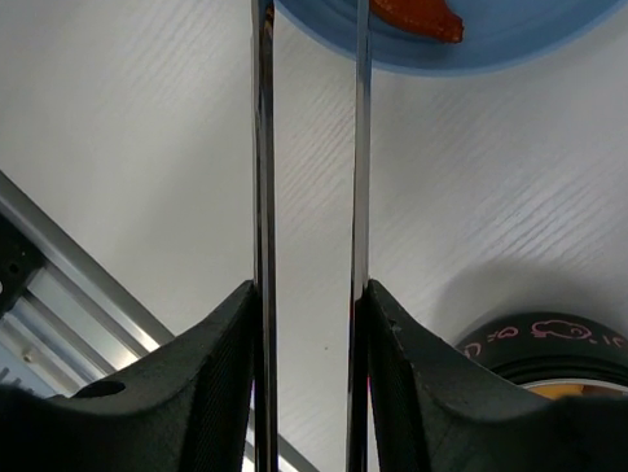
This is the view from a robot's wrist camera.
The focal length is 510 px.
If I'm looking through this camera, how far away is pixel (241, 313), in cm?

11.4 centimetres

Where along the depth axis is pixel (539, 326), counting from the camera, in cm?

24.1 centimetres

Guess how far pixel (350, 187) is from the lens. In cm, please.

26.3 centimetres

